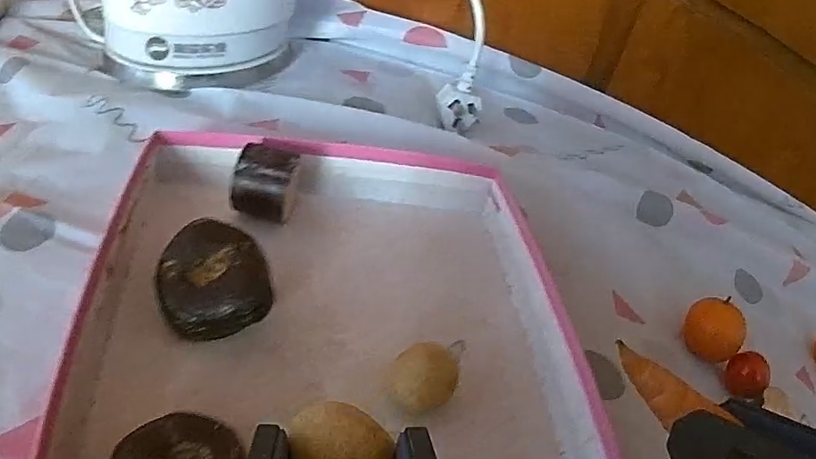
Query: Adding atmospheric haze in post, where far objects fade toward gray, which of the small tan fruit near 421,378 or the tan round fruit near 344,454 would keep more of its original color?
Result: the tan round fruit
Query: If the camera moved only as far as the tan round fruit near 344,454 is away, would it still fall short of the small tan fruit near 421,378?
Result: yes
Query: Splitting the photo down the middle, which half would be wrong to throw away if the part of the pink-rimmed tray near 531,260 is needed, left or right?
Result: right
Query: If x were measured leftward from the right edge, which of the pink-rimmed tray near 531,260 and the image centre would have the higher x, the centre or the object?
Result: the centre
